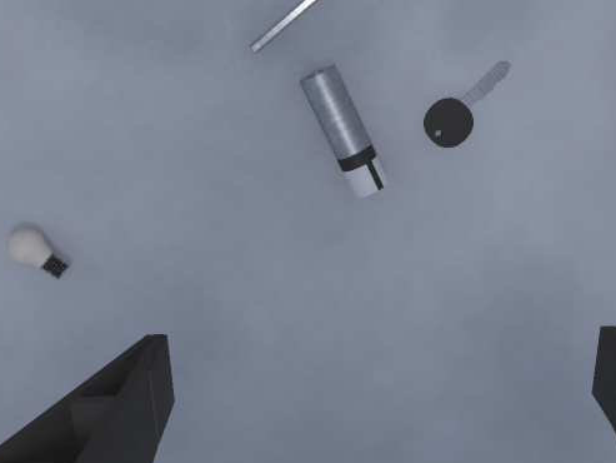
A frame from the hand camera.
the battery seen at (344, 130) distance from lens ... 369 millimeters
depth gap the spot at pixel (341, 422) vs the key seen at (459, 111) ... 69 millimeters
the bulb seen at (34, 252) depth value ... 395 millimeters
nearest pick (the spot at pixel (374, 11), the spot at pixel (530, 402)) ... the spot at pixel (374, 11)
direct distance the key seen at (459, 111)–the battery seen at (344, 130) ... 67 millimeters
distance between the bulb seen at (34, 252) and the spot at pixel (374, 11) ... 226 millimeters
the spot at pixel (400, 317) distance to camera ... 427 millimeters
